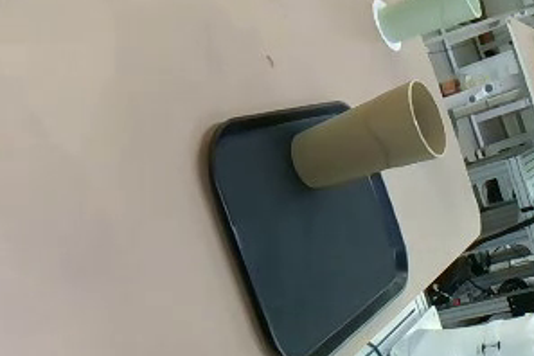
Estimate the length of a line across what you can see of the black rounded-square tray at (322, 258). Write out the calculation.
Actual size ~ 26.4 cm
Opposite edges: (270, 113), (350, 333)
Apparent size = sqrt((350 - 270)**2 + (333 - 113)**2) = 234 px
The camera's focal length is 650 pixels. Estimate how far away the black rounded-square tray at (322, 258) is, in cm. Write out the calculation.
Distance from the camera = focal length * actual size / apparent size = 650 * 26.4 / 234 = 73.3 cm
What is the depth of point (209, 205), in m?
0.592
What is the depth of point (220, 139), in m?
0.612
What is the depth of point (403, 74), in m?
1.076
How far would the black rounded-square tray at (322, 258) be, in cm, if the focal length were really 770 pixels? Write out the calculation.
Distance from the camera = focal length * actual size / apparent size = 770 * 26.4 / 234 = 86.9 cm
